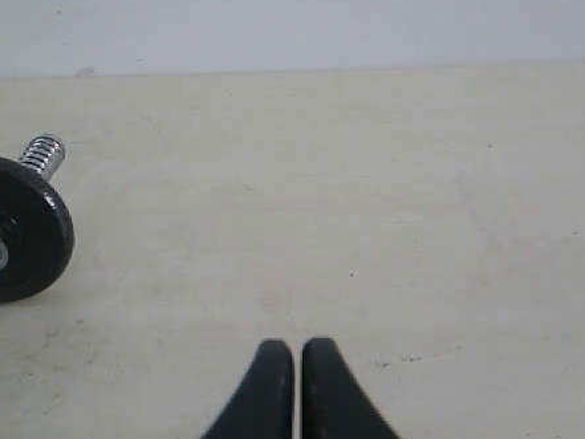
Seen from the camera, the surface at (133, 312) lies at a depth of 39.1 cm.
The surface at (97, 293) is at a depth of 40.6 cm.
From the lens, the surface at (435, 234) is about 44.0 cm away.
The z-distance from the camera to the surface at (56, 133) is 58.1 cm.
